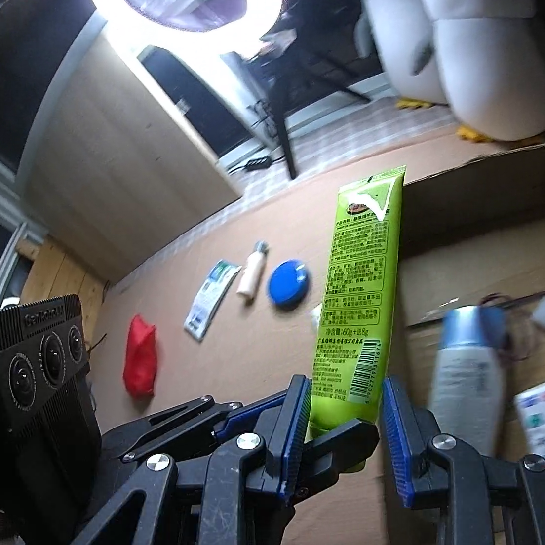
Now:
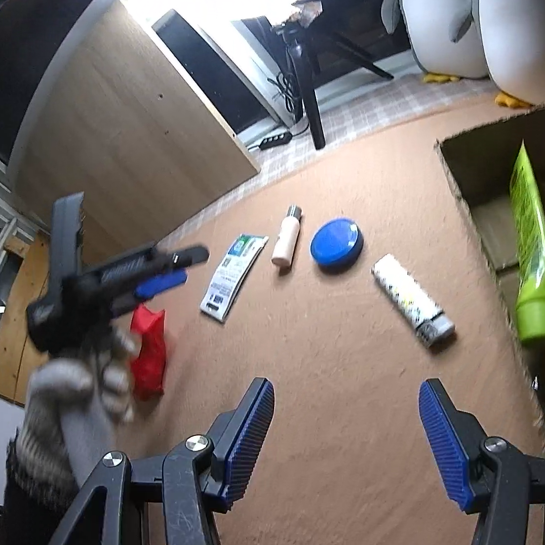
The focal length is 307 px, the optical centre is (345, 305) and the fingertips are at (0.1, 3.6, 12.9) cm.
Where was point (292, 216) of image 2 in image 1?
[258, 251]
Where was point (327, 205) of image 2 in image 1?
[289, 241]
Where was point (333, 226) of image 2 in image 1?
[287, 267]
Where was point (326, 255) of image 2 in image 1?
[277, 295]
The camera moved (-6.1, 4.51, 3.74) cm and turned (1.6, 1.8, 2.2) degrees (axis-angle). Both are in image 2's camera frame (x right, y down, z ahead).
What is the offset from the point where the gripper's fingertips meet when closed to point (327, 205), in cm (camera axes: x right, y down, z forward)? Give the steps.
Match in image 1: (289, 241)
Lens distortion: small
With the camera's turn undone = (289, 241) rotated by (-1.6, -1.8, -2.2) degrees = (277, 252)
Disparity in x = 277 - 327 = -50 px
Pixels from centre = 277 - 345 = -68 px
Depth = (focal length * move right - pixels from centre * move ahead) / disparity = (307 * (-6.1) - (-68) * 3.74) / (-50) = (-1872.7 - (-254.32)) / (-50) = -1618.38 / (-50) = 32.4 cm
Right of the camera: about -2.0 cm
Down from the camera: about -11.1 cm
From the fingertips = (right, down, depth) - fingertips = (-2.0, -11.1, 32.4) - (0.1, 3.6, 12.9) = (-2.1, -14.7, 19.5) cm
Would closing now pinch that exact spot? no
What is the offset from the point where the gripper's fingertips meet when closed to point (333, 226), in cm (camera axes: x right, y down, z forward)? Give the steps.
Match in image 1: (287, 267)
Lens distortion: small
With the camera's turn undone = (287, 267) rotated by (-1.6, -1.8, -2.2) degrees = (276, 278)
Disparity in x = 276 - 333 = -57 px
Pixels from centre = 276 - 345 = -69 px
Depth = (focal length * move right - pixels from centre * move ahead) / disparity = (307 * (-6.1) - (-69) * 3.74) / (-57) = (-1872.7 - (-258.06)) / (-57) = -1614.64 / (-57) = 28.3 cm
Right of the camera: about -1.1 cm
Down from the camera: about -7.5 cm
From the fingertips = (right, down, depth) - fingertips = (-1.1, -7.5, 28.3) - (0.1, 3.6, 12.9) = (-1.2, -11.1, 15.4) cm
Would closing now pinch that exact spot? no
